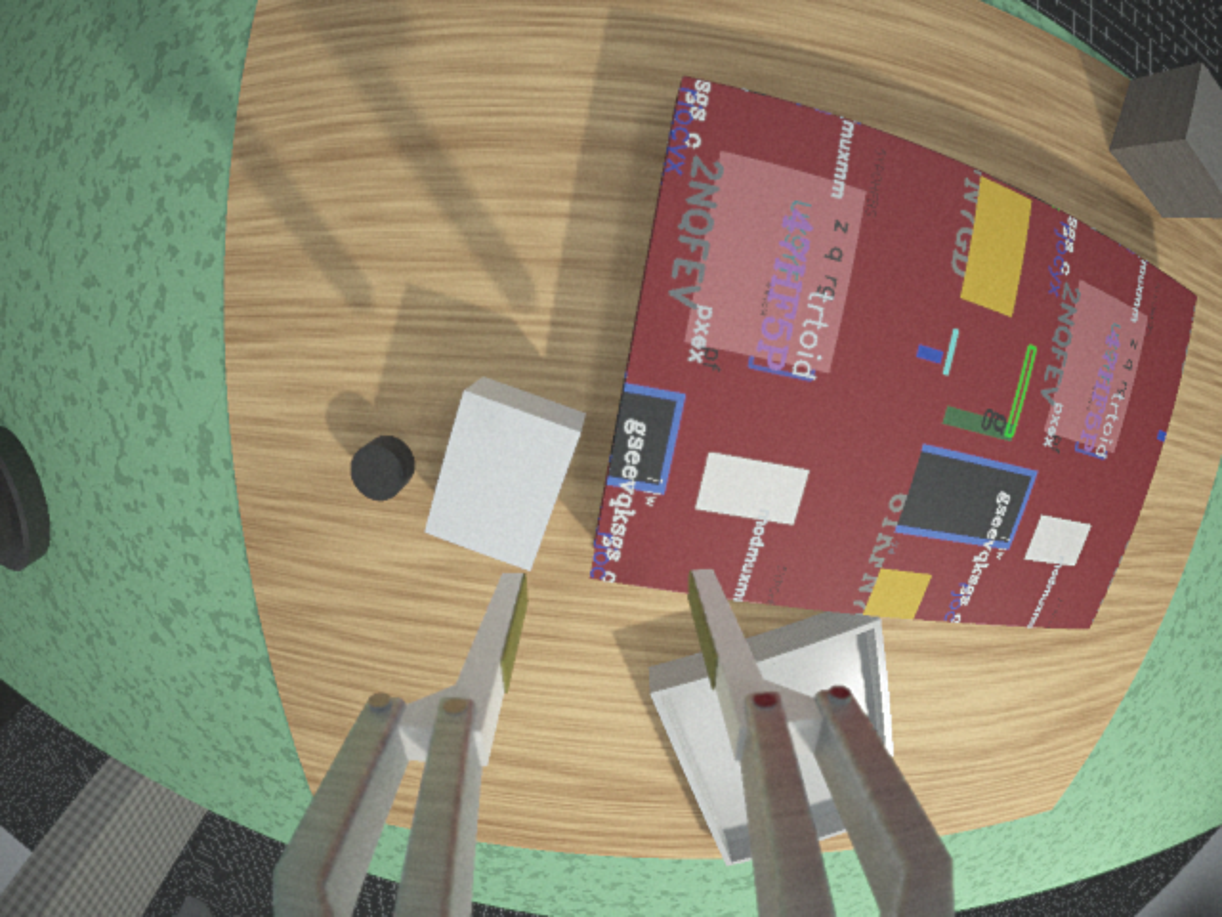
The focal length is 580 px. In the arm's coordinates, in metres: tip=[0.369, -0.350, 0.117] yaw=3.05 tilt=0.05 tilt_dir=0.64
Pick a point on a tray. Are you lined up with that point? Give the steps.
Tray: pixel (799, 673)
Where the gripper would land: (610, 535)
Offset right in the image ≈ 0.081 m
Offset up in the image ≈ -0.080 m
Image right, in the arm's axes = (cos(yaw), sin(yaw)) = (cos(3.05), sin(3.05)) = (-0.996, 0.091)
Image up, in the arm's axes = (-sin(yaw), cos(yaw)) = (-0.091, -0.996)
Move = offset right · image right + offset up · image up = 0.081 · (-0.996, 0.091) + (-0.080) · (-0.091, -0.996) = (-0.073, 0.087) m
Target = tip + move = (0.369, -0.350) + (-0.073, 0.087) = (0.296, -0.263) m
Length of the move = √((-0.073)² + 0.087²) = 0.114 m
Lined up (within 0.02 m)? 0.114 ≥ 0.02, so no
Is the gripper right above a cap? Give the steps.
Cap: pixel (382, 467)
Where the gripper would land: (610, 535)
Offset right in the image ≈ -0.081 m
Offset up in the image ≈ 0.021 m
Image right, in the arm's axes = (cos(yaw), sin(yaw)) = (cos(3.05), sin(3.05)) = (-0.996, 0.091)
Image up, in the arm's axes = (-sin(yaw), cos(yaw)) = (-0.091, -0.996)
Move = offset right · image right + offset up · image up = -0.081 · (-0.996, 0.091) + 0.021 · (-0.091, -0.996) = (0.079, -0.028) m
Target = tip + move = (0.369, -0.350) + (0.079, -0.028) = (0.448, -0.378) m
Length of the move = √(0.079² + (-0.028)²) = 0.084 m
Lined up (within 0.02 m)? 0.084 ≥ 0.02, so no
